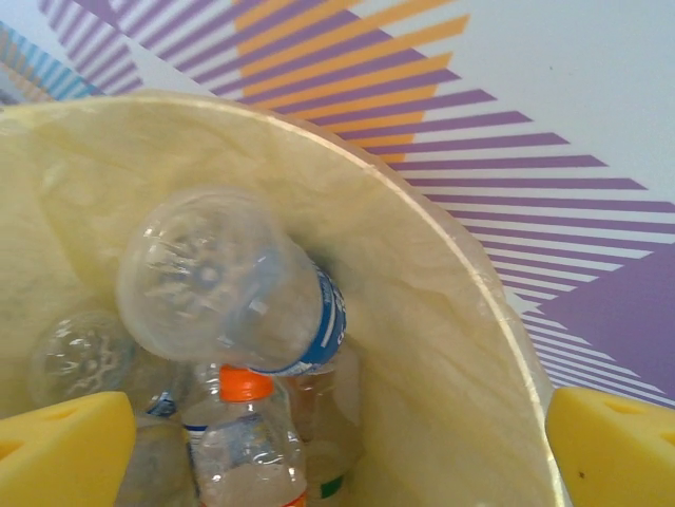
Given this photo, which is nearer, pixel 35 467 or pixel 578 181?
pixel 35 467

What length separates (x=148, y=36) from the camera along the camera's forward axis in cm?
21.6

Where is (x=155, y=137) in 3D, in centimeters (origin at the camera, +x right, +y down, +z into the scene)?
(-7.3, -4.8, 16.9)

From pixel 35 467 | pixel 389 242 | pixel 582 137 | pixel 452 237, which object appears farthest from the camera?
pixel 389 242

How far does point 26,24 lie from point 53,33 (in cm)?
4.0

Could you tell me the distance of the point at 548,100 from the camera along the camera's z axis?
4.57 inches

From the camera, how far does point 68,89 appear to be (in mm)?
364

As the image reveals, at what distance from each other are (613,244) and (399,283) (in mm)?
82

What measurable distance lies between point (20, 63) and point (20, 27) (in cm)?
9.0

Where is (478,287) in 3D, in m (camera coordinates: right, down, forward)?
(0.050, 0.011, 0.143)

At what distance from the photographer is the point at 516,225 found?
16.2 cm

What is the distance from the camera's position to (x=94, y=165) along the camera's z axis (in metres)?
0.17

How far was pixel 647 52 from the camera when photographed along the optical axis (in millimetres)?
94

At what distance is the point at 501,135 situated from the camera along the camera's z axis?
134 mm

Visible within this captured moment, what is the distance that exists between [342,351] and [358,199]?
150 millimetres

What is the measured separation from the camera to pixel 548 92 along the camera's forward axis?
0.11 meters

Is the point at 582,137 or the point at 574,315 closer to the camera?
the point at 582,137

